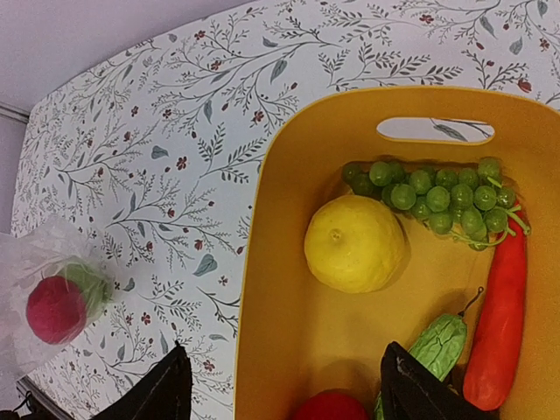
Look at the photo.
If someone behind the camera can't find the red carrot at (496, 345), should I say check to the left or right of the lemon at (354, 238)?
right
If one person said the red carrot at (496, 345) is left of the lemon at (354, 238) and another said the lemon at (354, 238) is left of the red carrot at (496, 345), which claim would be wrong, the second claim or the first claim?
the first claim
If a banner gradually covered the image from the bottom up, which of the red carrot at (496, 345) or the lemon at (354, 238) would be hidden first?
the red carrot
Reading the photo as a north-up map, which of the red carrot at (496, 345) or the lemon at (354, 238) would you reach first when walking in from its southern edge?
the red carrot
